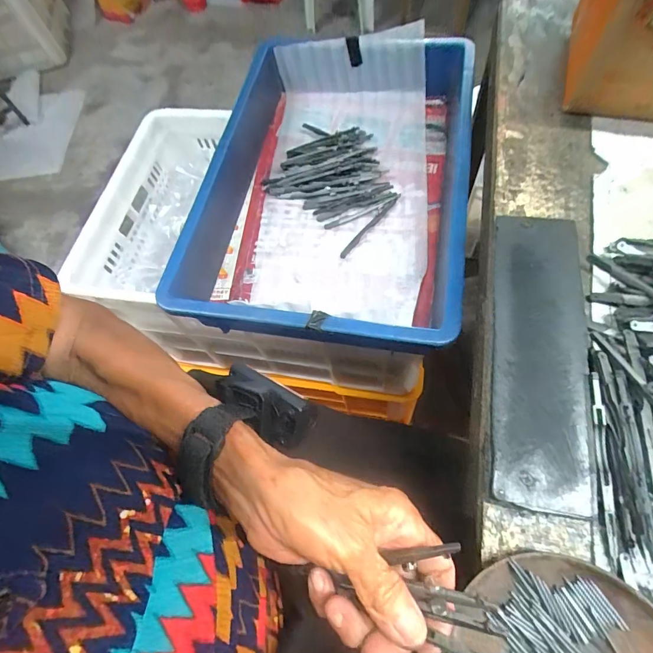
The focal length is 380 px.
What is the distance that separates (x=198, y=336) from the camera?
0.559m

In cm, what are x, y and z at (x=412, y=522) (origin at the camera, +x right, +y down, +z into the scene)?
(4.4, 10.2, 19.7)

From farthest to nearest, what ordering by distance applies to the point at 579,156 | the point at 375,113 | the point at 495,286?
the point at 375,113, the point at 579,156, the point at 495,286

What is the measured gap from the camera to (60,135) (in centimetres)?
132.7

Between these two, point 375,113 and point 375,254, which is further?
point 375,113

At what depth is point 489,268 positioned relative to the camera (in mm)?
305

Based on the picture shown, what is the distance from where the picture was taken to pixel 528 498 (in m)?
0.224

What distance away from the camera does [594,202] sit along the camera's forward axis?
0.314m

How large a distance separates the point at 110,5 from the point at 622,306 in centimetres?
183.3

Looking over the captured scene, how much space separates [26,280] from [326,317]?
0.211 m

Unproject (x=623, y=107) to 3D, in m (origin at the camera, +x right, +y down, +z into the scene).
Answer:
(0.261, -0.193, 0.336)

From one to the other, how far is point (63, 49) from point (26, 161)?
0.459m

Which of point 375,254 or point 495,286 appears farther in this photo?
point 375,254

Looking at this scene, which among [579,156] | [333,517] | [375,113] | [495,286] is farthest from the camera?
[375,113]

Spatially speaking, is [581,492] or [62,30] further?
[62,30]

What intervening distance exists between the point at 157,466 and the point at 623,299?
1.113 feet

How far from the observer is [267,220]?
486mm

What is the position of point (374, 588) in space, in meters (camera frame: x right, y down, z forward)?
(0.023, 0.124, 0.180)

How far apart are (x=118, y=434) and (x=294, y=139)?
18.03 inches

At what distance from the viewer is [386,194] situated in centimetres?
46.9

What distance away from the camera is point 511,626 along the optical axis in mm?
202

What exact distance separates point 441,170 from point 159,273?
0.420 meters

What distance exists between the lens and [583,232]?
300 millimetres
